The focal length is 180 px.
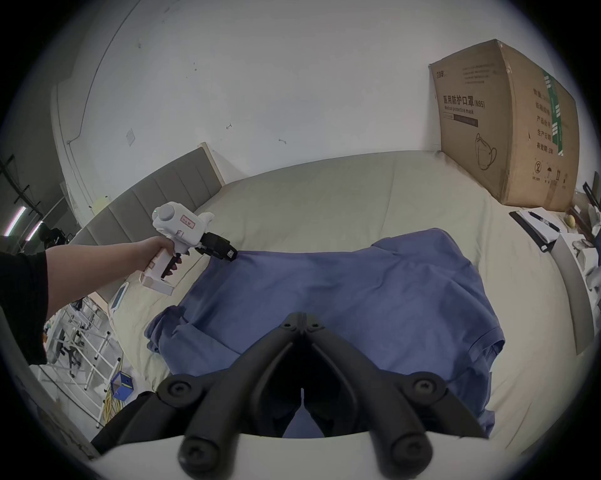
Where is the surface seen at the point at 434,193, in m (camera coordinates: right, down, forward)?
(0.391, -0.137, 0.410)

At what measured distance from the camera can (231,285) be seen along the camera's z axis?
35.5 cm

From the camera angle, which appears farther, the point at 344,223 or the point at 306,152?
the point at 306,152

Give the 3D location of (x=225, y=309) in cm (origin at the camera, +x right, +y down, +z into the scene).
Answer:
(-14.5, 13.3, 30.9)

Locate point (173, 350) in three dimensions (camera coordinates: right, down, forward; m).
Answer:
(-0.231, 0.201, 0.229)

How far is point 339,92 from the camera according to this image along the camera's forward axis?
0.701 meters

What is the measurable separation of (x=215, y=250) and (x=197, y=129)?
1205mm

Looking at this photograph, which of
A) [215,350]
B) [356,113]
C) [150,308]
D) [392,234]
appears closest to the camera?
[215,350]

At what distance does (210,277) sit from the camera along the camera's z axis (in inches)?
15.72

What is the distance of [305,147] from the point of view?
96.2cm

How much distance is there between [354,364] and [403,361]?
179 mm

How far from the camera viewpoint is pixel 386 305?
8.98 inches

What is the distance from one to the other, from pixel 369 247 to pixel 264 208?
422 mm

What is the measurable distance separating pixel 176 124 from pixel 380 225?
63.22 inches

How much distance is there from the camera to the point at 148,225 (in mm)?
726

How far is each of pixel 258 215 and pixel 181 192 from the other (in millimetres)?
707

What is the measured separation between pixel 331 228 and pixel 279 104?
0.871 metres

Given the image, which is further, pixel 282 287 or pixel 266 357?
pixel 282 287

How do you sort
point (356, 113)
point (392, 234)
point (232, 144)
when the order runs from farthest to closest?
point (232, 144) → point (356, 113) → point (392, 234)

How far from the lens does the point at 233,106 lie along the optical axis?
34.10 inches

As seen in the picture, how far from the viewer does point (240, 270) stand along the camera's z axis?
1.263 feet

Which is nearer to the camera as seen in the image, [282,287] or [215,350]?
[215,350]

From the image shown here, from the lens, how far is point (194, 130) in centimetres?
102.2
